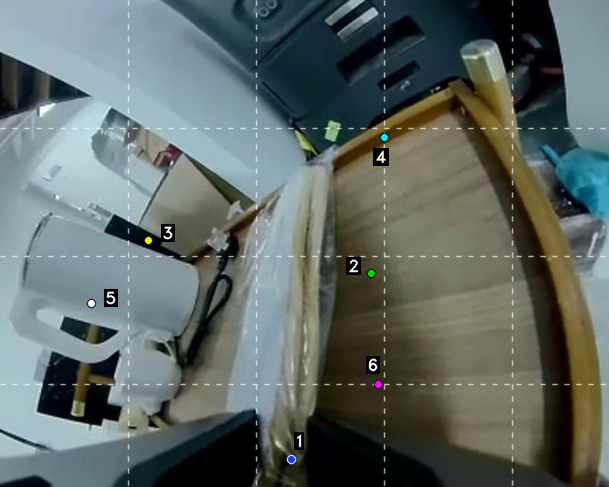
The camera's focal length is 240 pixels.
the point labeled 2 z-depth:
6.1 inches
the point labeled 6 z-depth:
4.5 inches
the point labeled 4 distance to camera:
7.9 inches
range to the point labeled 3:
23.0 inches
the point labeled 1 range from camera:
3.0 inches
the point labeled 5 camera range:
9.9 inches
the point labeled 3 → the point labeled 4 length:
24.6 inches
